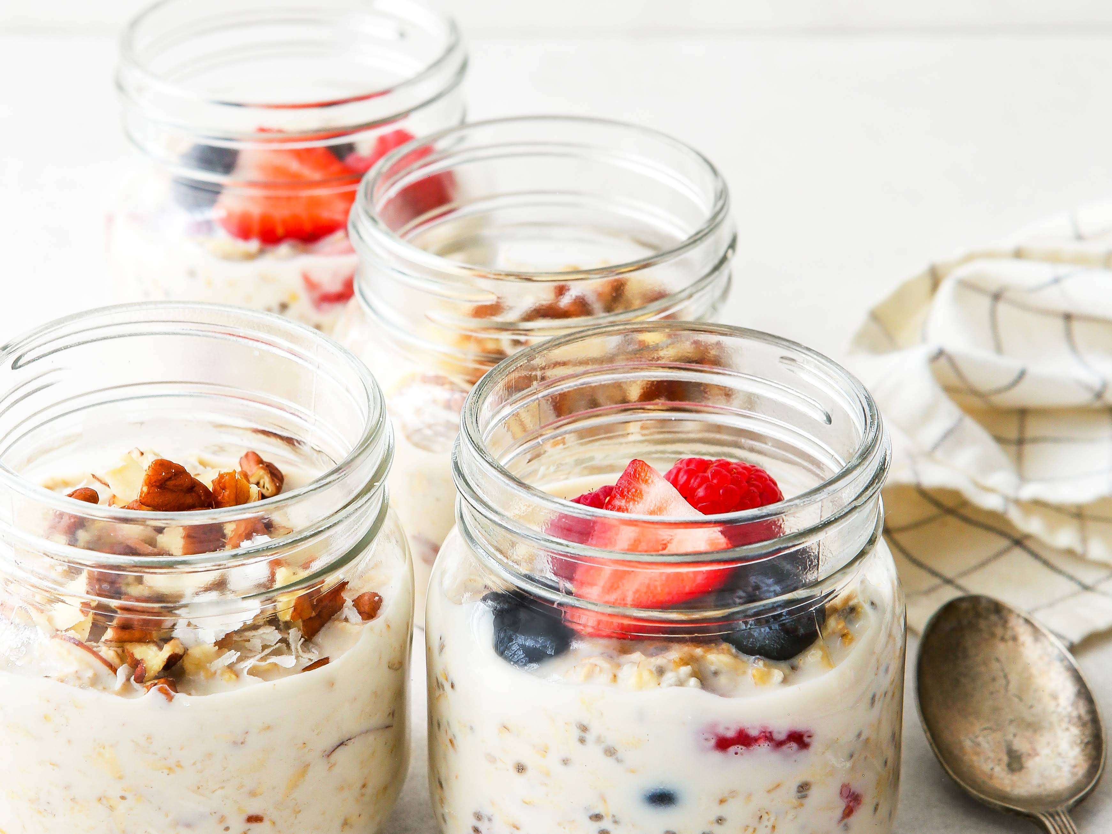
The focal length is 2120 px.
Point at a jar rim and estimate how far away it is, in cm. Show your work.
Location: (753, 515)
Edges: (459, 432), (886, 455)
Apparent size = sqrt((886 - 459)^2 + (455 - 432)^2) = 428 px
Real size: about 7.3 cm
Distance = focal length * real size / apparent size = 2120 * 7.3 / 428 = 36.2 cm
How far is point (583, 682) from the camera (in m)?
0.351
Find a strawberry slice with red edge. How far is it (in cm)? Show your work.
Location: (645, 541)
Edges: (605, 634), (674, 487)
Apparent size = sqrt((674 - 605)^2 + (634 - 487)^2) = 162 px
Real size: about 2.7 cm
Distance = focal length * real size / apparent size = 2120 * 2.7 / 162 = 35.3 cm
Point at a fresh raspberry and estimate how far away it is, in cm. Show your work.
Location: (723, 485)
Edges: (664, 476), (783, 494)
Apparent size = sqrt((783 - 664)^2 + (494 - 476)^2) = 120 px
Real size: about 2.1 cm
Distance = focal length * real size / apparent size = 2120 * 2.1 / 120 = 37.1 cm
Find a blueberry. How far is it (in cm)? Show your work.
Location: (779, 635)
Edges: (729, 644), (825, 621)
Apparent size = sqrt((825 - 729)^2 + (644 - 621)^2) = 99 px
Real size: about 1.7 cm
Distance = focal length * real size / apparent size = 2120 * 1.7 / 99 = 36.4 cm
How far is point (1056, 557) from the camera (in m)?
0.501
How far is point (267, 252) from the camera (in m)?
0.489
